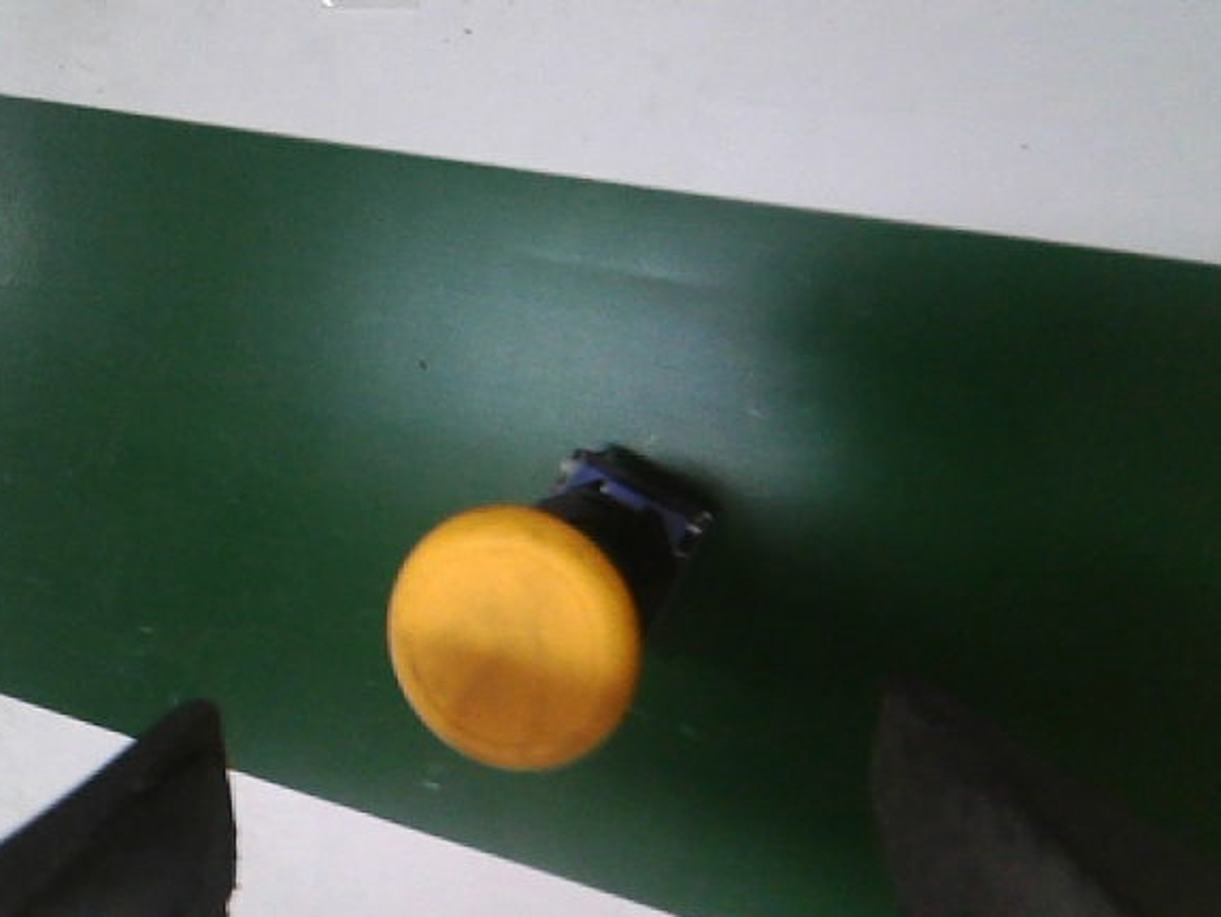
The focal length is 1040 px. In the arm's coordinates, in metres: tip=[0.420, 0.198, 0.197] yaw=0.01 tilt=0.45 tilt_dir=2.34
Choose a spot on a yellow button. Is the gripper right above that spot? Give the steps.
Yellow button: at (513, 618)
Where the gripper would land: (627, 716)
Error right in the image ≈ -0.016 m
Error up in the image ≈ 0.013 m
Image right, in the arm's axes = (cos(yaw), sin(yaw)) = (cos(0.01), sin(0.01)) = (1.000, 0.010)
Image up, in the arm's axes = (-sin(yaw), cos(yaw)) = (-0.010, 1.000)
Move = error right * image right + error up * image up = -0.016 * (1.000, 0.010) + 0.013 * (-0.010, 1.000) = (-0.016, 0.013) m
Goal = tip + move = (0.420, 0.198) + (-0.016, 0.013) = (0.404, 0.211) m
Distance to move = sqrt((-0.016)^2 + 0.013^2) = 0.021 m
Lined up (within 0.02 m)? 0.021 >= 0.02, so no
